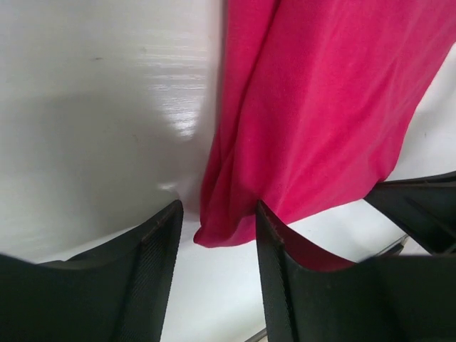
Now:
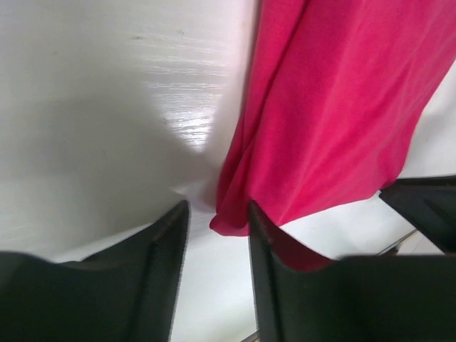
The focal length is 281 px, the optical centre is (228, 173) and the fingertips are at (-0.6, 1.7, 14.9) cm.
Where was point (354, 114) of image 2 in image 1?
[337, 118]
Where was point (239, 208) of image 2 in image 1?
[225, 217]
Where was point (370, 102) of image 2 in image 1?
[354, 106]
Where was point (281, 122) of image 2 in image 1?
[258, 132]
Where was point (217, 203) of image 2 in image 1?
[201, 213]
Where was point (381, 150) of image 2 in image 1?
[371, 152]
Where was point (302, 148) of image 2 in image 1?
[282, 156]
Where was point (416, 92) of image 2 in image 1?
[404, 92]
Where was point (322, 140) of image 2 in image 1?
[304, 146]
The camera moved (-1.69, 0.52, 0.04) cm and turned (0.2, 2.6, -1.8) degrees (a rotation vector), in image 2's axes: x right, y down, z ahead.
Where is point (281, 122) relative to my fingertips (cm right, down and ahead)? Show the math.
In image 1: (258, 132)
Lens distortion: small
Without the rotation = (258, 132) rotated by (-0.2, -2.6, 1.8) degrees = (246, 134)
Disparity in x = 246 - 281 = -35 px
Pixels from centre = 246 - 228 = 18 px
Depth = (focal length * move right - pixels from centre * move ahead) / disparity = (281 * (-1.69) - 18 * 0.04) / (-35) = (-474.89 - 0.72) / (-35) = -475.61 / (-35) = 13.6 cm
Right of the camera = (x - centre x) * depth / focal length = (281 - 228) * 13.6 / 281 = 2.6 cm
Down from the camera = (y - centre y) * depth / focal length = (122 - 173) * 13.6 / 281 = -2.5 cm
Offset = (right, down, depth) - fingertips = (2.6, -2.5, 13.6) - (-0.6, 1.7, 14.9) = (3.2, -4.2, -1.3) cm
If I closed now, would that point be between the fingertips? no
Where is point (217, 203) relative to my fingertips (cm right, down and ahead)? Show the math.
In image 1: (201, 213)
Lens distortion: small
Without the rotation = (201, 213) rotated by (-0.2, -2.6, 1.8) degrees = (187, 213)
Disparity in x = 187 - 217 = -30 px
Pixels from centre = 187 - 228 = -41 px
Depth = (focal length * move right - pixels from centre * move ahead) / disparity = (281 * (-1.69) - (-41) * 0.04) / (-30) = (-474.89 - (-1.64)) / (-30) = -473.25 / (-30) = 15.8 cm
Right of the camera = (x - centre x) * depth / focal length = (217 - 228) * 15.8 / 281 = -0.6 cm
Down from the camera = (y - centre y) * depth / focal length = (203 - 173) * 15.8 / 281 = 1.7 cm
Offset = (right, down, depth) - fingertips = (-0.6, 1.7, 15.8) - (-0.6, 1.7, 14.9) = (0.0, 0.0, 0.9) cm
If I closed now, would that point be between the fingertips? maybe
